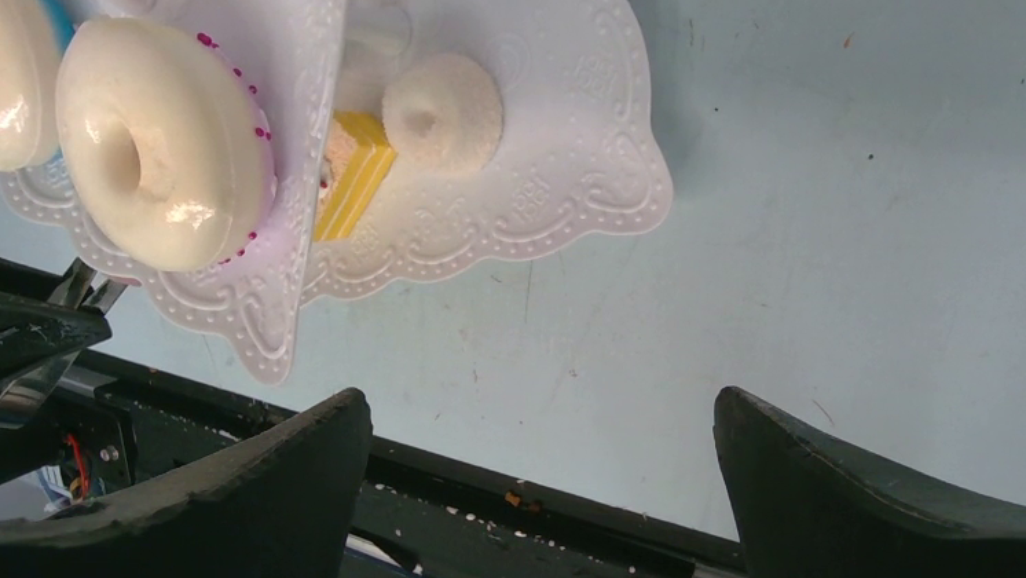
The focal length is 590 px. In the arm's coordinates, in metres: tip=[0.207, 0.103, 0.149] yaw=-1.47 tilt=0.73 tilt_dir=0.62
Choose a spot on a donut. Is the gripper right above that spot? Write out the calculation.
Donut: at (160, 139)
Spot straight below the gripper: (670, 286)
Gap right in the picture ≈ -0.092 m
Gap up in the picture ≈ 0.066 m
Picture right, in the arm's axes = (cos(yaw), sin(yaw)) = (cos(-1.47), sin(-1.47)) = (0.101, -0.995)
Picture up, in the arm's axes = (-sin(yaw), cos(yaw)) = (0.995, 0.101)
Move = gap right × picture right + gap up × picture up = -0.092 × (0.101, -0.995) + 0.066 × (0.995, 0.101) = (0.056, 0.098) m
Target = tip + move = (0.207, 0.103) + (0.056, 0.098) = (0.263, 0.201) m
Distance to move = √(0.056² + 0.098²) = 0.113 m
Lined up (within 0.02 m)? 0.113 ≥ 0.02, so no
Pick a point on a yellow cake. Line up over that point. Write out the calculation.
Yellow cake: at (355, 176)
Spot straight below the gripper: (670, 286)
Gap right in the picture ≈ -0.151 m
Gap up in the picture ≈ 0.054 m
Picture right, in the arm's axes = (cos(yaw), sin(yaw)) = (cos(-1.47), sin(-1.47)) = (0.101, -0.995)
Picture up, in the arm's axes = (-sin(yaw), cos(yaw)) = (0.995, 0.101)
Move = gap right × picture right + gap up × picture up = -0.151 × (0.101, -0.995) + 0.054 × (0.995, 0.101) = (0.038, 0.156) m
Target = tip + move = (0.207, 0.103) + (0.038, 0.156) = (0.245, 0.259) m
Distance to move = √(0.038² + 0.156²) = 0.161 m
Lined up before moving (within 0.02 m)? 0.161 ≥ 0.02, so no
